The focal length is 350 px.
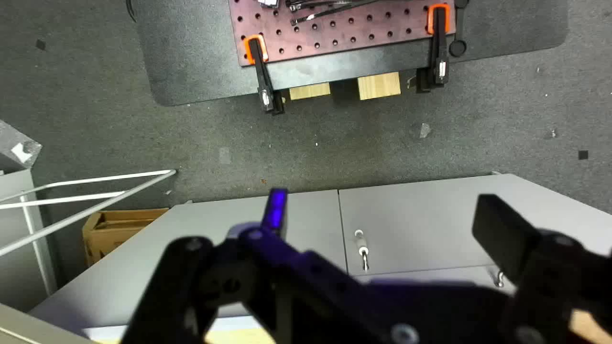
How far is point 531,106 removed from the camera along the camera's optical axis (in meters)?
1.106

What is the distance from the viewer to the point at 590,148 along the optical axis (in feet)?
3.666

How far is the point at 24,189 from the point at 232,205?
2.367 feet

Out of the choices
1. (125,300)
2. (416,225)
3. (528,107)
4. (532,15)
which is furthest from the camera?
(528,107)

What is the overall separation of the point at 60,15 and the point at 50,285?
0.880m

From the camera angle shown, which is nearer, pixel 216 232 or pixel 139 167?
pixel 216 232

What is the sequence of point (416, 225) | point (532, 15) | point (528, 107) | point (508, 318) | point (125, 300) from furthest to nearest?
point (528, 107) → point (416, 225) → point (125, 300) → point (532, 15) → point (508, 318)

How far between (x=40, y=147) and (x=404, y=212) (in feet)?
4.012

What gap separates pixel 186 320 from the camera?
0.086 metres

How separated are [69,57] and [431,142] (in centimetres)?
122.0

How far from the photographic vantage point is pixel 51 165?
47.72 inches

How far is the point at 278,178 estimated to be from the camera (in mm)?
1185

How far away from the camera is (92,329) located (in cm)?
47.7

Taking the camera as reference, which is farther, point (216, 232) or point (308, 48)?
point (216, 232)

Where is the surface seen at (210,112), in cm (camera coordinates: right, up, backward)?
(-32.5, 20.2, -116.3)

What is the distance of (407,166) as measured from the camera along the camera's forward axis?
3.804 feet

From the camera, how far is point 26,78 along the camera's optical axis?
1.173 m

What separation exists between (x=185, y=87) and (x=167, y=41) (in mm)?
63

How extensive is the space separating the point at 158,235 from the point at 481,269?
696mm

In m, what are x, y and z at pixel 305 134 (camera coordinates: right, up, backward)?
(-0.008, 0.129, -1.159)

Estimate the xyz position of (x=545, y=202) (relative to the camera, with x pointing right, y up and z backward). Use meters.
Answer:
(0.527, -0.064, -0.780)

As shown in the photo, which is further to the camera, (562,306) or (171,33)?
(171,33)

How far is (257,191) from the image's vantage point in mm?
1195
